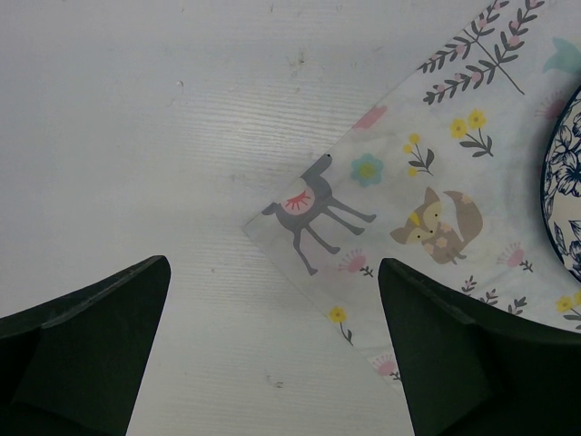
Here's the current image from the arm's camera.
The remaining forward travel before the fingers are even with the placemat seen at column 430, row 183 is 12 cm.
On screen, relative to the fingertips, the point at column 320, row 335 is lower.
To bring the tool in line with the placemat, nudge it right.
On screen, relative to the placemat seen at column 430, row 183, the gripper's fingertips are lower.
